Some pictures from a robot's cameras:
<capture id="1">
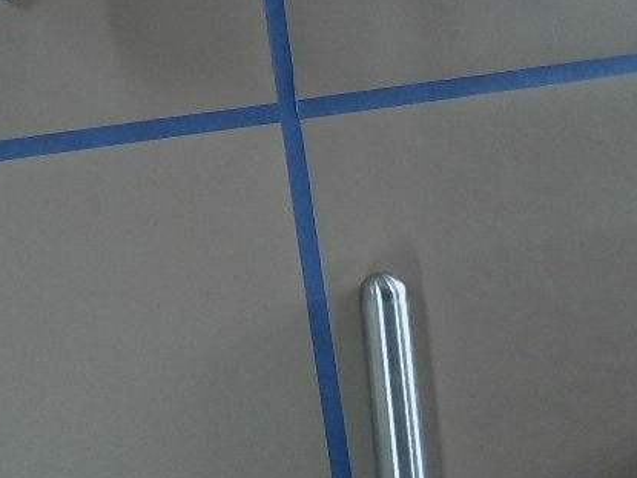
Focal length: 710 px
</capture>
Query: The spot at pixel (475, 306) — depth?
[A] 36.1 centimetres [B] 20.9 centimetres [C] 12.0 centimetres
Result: [A] 36.1 centimetres
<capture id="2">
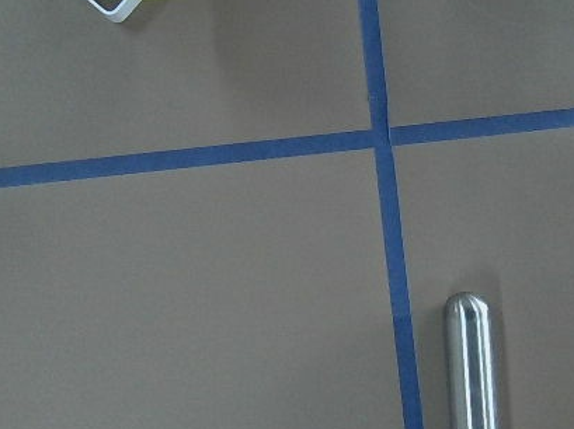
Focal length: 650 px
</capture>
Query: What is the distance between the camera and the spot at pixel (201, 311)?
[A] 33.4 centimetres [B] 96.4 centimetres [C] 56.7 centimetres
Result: [A] 33.4 centimetres
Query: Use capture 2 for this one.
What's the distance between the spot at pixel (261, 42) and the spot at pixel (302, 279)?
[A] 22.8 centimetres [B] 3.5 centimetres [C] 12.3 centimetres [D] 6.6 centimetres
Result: [C] 12.3 centimetres
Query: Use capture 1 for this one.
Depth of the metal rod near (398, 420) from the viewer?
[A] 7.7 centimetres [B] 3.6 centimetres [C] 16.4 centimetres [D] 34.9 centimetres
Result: [D] 34.9 centimetres
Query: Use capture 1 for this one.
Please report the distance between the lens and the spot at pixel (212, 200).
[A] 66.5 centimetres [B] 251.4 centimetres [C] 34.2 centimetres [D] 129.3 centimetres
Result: [C] 34.2 centimetres
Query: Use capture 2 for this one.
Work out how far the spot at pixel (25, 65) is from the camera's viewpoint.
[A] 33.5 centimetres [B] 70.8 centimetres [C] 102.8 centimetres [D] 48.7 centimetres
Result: [A] 33.5 centimetres
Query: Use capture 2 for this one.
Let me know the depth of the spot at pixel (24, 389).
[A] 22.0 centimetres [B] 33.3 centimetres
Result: [B] 33.3 centimetres
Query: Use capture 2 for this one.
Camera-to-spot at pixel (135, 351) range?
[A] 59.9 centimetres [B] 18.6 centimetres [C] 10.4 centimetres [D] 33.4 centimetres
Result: [D] 33.4 centimetres
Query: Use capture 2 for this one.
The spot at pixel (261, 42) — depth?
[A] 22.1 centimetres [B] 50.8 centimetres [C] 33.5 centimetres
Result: [C] 33.5 centimetres
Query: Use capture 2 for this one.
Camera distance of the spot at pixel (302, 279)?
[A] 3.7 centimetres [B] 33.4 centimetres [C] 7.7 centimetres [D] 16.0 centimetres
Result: [B] 33.4 centimetres
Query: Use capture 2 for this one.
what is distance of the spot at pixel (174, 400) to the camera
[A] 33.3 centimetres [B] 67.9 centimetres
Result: [A] 33.3 centimetres
